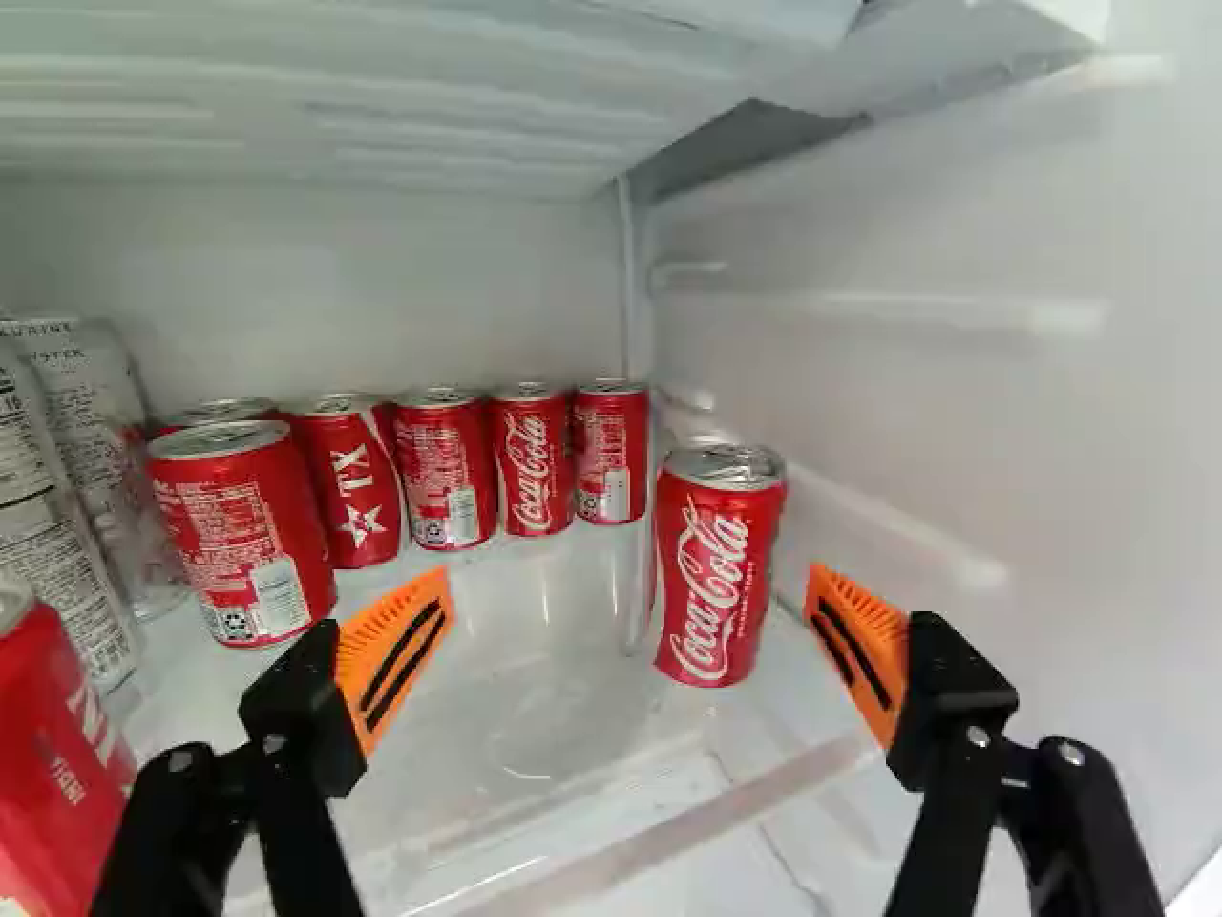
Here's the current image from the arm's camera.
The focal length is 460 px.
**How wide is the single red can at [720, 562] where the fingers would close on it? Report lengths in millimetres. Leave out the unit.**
44

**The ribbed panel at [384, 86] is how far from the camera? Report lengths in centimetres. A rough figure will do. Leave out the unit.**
14

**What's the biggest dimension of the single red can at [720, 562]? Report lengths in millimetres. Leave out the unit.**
106

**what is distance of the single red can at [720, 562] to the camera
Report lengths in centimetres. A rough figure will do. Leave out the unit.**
18

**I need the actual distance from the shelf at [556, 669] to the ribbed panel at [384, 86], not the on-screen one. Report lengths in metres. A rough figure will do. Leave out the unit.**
0.39

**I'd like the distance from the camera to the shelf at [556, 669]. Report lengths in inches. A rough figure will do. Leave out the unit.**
16

